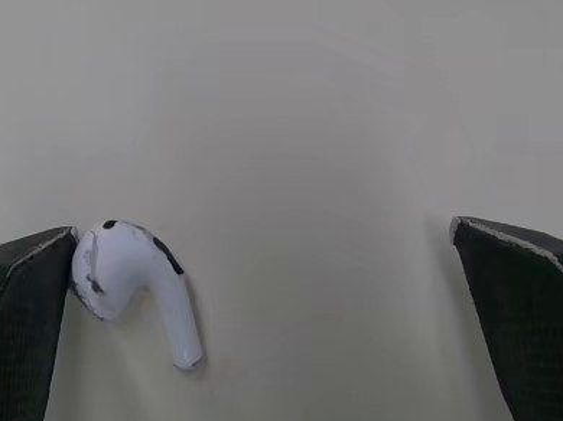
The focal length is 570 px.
What is the depth value of the white earbud at column 136, row 276? 10.8 cm
Please tell me the depth of pixel column 469, row 345 as seen from the camera. 12.4 cm
Which has the larger distance to the camera, pixel column 546, row 260 or pixel column 351, row 124? Pixel column 351, row 124
Is pixel column 413, row 206 more than 20 cm from where the picture was taken? Reply YES or NO. NO
